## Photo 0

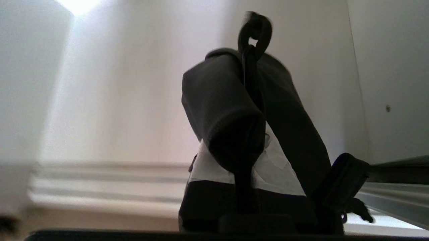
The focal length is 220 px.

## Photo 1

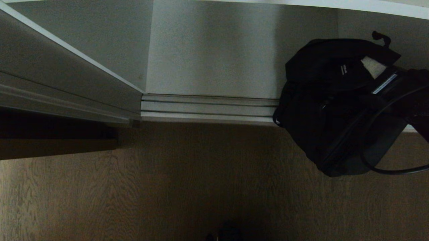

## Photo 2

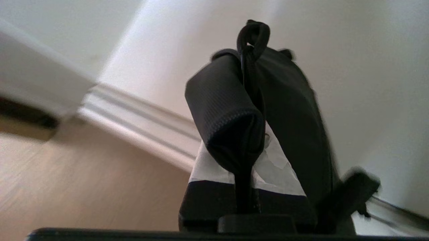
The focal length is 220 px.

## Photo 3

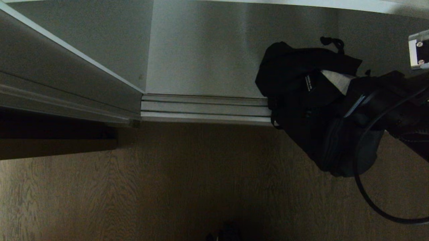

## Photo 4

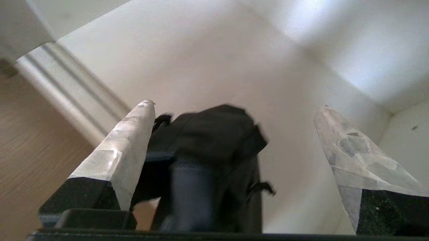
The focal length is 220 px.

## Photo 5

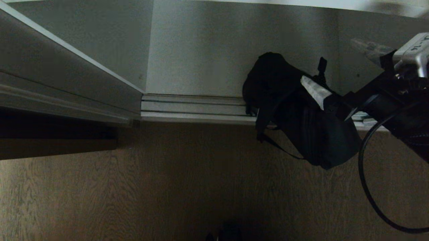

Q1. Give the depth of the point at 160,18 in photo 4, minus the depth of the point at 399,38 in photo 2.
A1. 17.0 centimetres

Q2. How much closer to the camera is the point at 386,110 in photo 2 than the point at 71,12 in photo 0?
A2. 26.6 centimetres

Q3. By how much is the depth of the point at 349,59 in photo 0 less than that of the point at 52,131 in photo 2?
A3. 29.8 centimetres

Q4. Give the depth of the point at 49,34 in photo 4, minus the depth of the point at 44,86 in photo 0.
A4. -8.1 centimetres

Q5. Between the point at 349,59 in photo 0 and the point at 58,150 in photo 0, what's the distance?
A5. approximately 72.9 centimetres

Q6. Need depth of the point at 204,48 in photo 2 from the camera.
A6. approximately 56.7 centimetres

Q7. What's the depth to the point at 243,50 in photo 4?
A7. approximately 57.5 centimetres

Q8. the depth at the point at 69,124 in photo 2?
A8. approximately 70.8 centimetres

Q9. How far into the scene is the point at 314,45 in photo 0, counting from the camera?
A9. approximately 40.1 centimetres

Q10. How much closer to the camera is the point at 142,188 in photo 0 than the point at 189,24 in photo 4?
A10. 11.7 centimetres

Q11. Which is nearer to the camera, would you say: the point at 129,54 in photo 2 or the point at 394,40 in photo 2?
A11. the point at 394,40 in photo 2

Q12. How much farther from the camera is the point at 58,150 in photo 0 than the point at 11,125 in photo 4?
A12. 11.8 centimetres

